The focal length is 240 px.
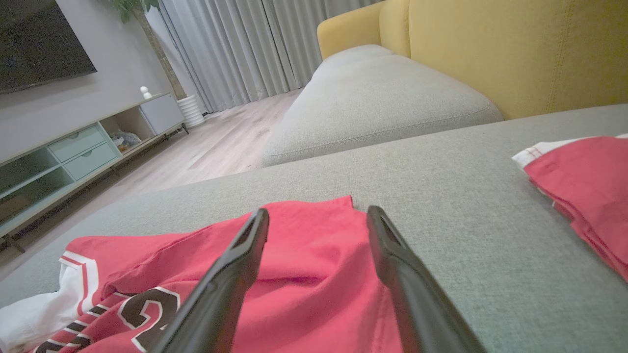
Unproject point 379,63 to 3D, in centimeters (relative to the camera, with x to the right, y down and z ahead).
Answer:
(28.8, -58.8, 106.4)

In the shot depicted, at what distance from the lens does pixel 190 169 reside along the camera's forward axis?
1719 millimetres

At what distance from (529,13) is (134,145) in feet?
9.30

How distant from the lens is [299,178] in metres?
0.33

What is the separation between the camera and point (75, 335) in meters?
0.17

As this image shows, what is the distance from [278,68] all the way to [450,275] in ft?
12.25

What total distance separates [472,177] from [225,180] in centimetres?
36.0

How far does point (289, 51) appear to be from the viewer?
322.6 cm

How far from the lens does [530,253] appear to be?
14.8cm

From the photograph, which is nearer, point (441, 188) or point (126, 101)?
point (441, 188)

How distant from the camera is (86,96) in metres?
2.07

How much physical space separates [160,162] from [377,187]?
234.6 cm

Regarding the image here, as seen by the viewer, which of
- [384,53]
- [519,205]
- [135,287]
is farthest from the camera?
[384,53]

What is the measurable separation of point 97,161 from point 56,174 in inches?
10.43

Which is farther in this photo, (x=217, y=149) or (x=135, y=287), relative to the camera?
(x=217, y=149)

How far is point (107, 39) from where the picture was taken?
7.638 ft

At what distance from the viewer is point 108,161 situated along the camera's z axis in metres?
1.89

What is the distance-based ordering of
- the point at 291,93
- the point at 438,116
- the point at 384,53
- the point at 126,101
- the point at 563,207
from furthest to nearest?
the point at 291,93 → the point at 126,101 → the point at 384,53 → the point at 438,116 → the point at 563,207

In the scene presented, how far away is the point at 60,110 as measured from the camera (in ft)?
6.09

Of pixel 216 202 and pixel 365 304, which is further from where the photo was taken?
pixel 216 202

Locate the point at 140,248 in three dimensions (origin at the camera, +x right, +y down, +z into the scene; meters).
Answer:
(-0.189, 0.057, 0.258)

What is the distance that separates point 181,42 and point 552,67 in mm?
4114

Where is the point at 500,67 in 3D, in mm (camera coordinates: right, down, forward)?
(392, -270, 494)
